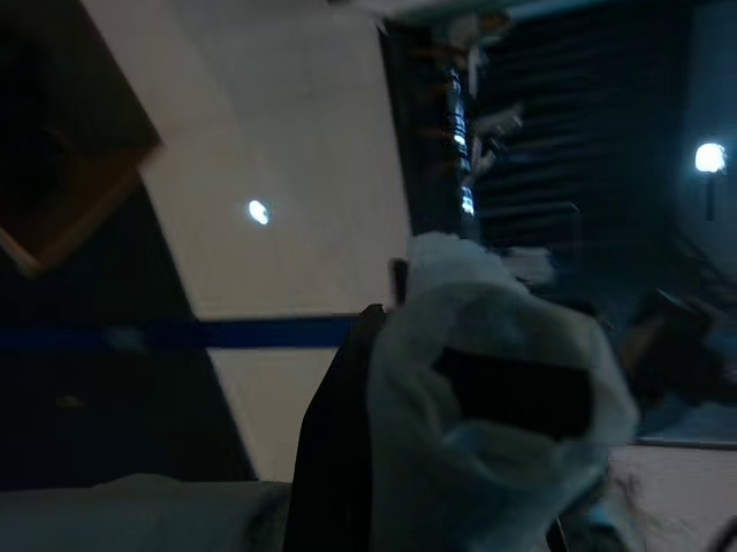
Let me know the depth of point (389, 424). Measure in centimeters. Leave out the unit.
10.0
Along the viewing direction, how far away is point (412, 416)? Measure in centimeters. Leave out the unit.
9.7
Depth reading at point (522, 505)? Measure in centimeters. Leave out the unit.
9.1
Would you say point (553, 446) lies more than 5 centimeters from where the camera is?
Yes.
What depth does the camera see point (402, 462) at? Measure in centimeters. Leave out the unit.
9.8
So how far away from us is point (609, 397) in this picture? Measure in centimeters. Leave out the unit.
9.1
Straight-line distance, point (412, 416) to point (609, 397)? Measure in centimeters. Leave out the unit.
3.9
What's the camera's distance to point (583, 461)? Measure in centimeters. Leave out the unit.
9.0
